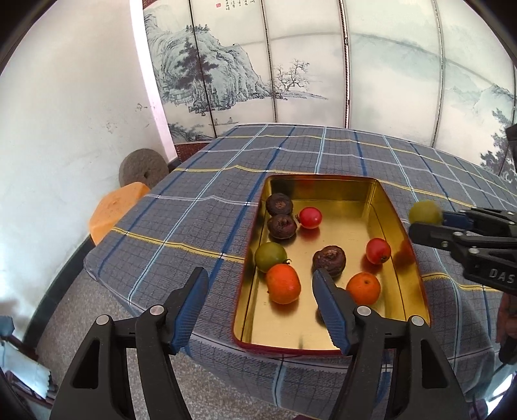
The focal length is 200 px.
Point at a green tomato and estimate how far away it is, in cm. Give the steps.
Position in the image: (270, 254)
Endpoints: (254, 262), (283, 247)
Size in the image = sqrt((283 - 254)^2 + (262 - 247)^2) = 33 px
Physical size: about 3.5 cm
Depth = focal length * physical size / size in the image = 200 * 3.5 / 33 = 21.2 cm
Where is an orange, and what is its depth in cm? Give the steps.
Position in the image: (284, 288)
Endpoints: (267, 288), (298, 278)
Size in the image = sqrt((298 - 267)^2 + (288 - 278)^2) = 33 px
Physical size: about 3.1 cm
Depth = focal length * physical size / size in the image = 200 * 3.1 / 33 = 18.8 cm
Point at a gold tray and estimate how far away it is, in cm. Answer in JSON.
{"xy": [356, 207], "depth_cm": 29.0}
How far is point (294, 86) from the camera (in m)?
0.929
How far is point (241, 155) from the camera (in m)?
0.488
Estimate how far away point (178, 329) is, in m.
0.066
